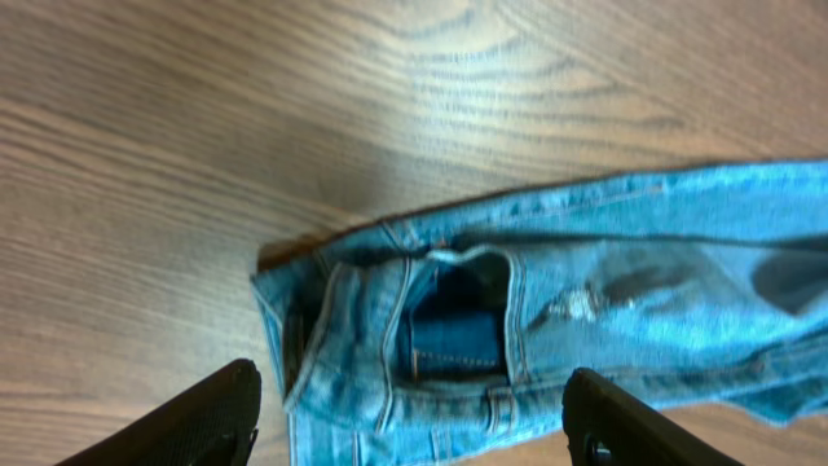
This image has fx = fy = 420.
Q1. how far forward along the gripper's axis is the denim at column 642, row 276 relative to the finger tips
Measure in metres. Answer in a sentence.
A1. The fingertips would draw even with the denim at column 642, row 276 after a forward move of 0.169m.

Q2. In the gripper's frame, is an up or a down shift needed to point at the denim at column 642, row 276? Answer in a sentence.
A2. In the gripper frame, the vertical direction toward the denim at column 642, row 276 is down.

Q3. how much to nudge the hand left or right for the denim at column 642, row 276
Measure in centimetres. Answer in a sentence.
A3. Centering the tool tip on the denim at column 642, row 276 calls for a sideways translation of 15.2cm to the right.

